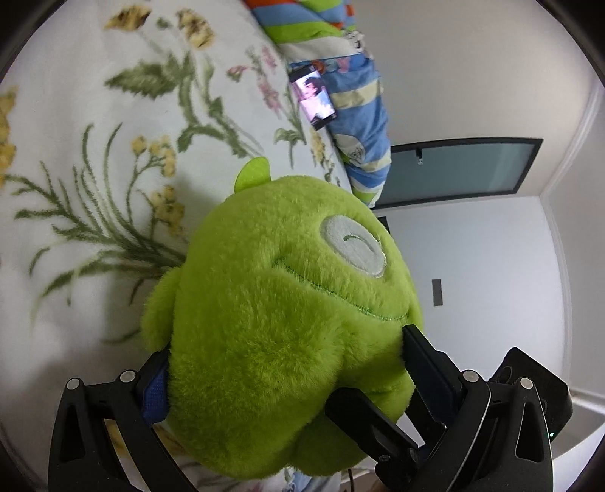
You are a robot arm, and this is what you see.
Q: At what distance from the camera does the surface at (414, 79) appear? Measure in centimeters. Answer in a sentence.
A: The camera sees the surface at (414, 79) at a depth of 86.0 cm.
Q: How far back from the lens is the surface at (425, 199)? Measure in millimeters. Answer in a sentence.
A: From where the picture was taken, the surface at (425, 199) is about 2035 mm away.
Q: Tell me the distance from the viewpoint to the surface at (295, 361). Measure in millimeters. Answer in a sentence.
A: The surface at (295, 361) appears at a camera distance of 76 mm.
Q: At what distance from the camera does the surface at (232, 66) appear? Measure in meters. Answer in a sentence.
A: Seen from the camera, the surface at (232, 66) lies at a depth of 0.213 m.
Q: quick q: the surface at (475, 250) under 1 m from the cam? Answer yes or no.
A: no
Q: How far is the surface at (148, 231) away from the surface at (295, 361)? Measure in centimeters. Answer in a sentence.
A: Going straight from the surface at (148, 231) to the surface at (295, 361) covers 12.1 cm.
